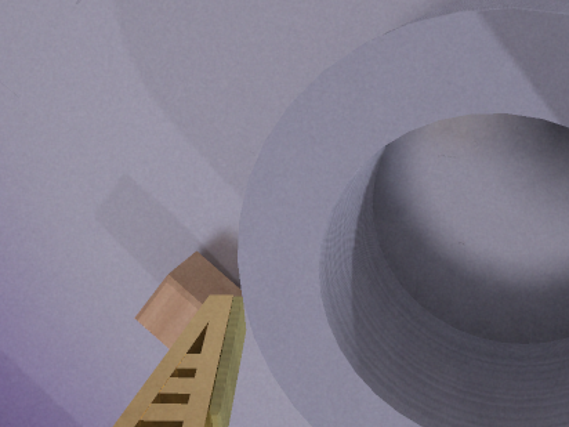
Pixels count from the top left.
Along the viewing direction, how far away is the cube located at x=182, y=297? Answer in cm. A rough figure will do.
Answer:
22 centimetres
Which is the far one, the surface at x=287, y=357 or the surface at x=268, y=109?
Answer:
The surface at x=268, y=109
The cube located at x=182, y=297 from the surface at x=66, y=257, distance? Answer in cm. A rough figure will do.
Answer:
6 centimetres
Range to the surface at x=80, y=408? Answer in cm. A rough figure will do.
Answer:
27 centimetres
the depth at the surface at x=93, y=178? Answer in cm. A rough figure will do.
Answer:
24 centimetres
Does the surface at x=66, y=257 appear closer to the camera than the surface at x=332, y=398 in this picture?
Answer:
No
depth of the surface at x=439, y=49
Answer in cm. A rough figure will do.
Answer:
14 centimetres
